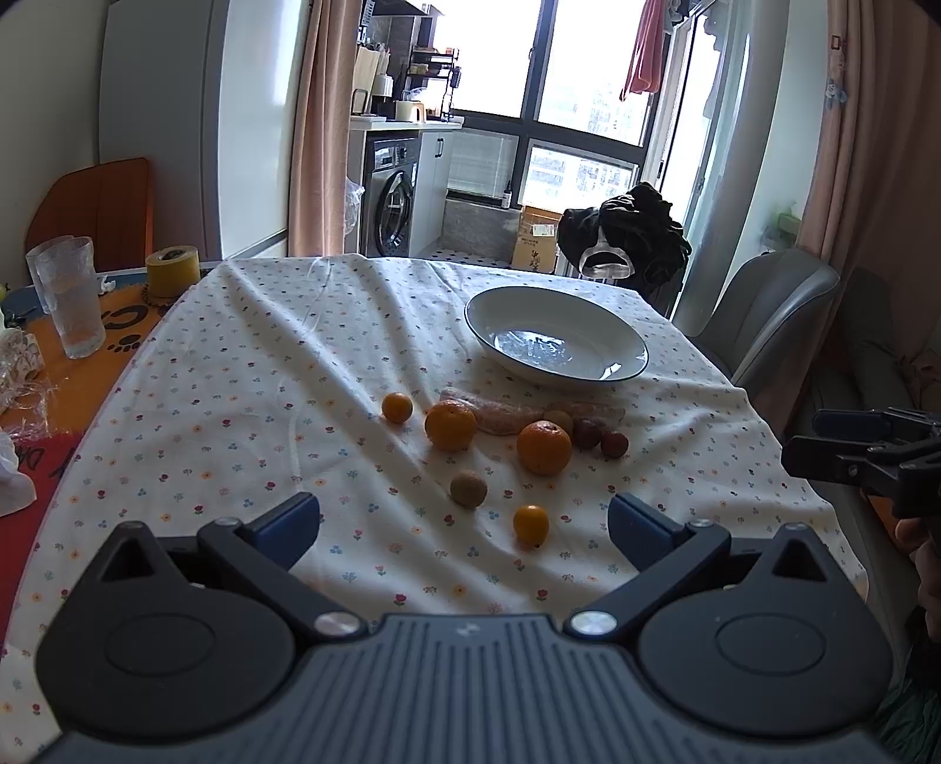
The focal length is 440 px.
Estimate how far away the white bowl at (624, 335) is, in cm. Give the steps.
Physical span ≈ 20.4 cm
Edge pixels: (464, 311), (644, 368)
Span in pixels = √((644 - 464)² + (368 - 311)²) = 189 px
Depth = focal length × physical span / span in pixels = 440 × 20.4 / 189 = 47.5 cm
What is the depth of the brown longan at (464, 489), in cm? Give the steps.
Physical span ≈ 2.6 cm
Edge pixels: (450, 483), (485, 498)
Span in pixels = √((485 - 450)² + (498 - 483)²) = 38 px
Depth = focal length × physical span / span in pixels = 440 × 2.6 / 38 = 30.1 cm
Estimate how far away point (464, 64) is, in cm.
239.0
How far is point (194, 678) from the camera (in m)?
0.041
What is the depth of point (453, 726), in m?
0.040
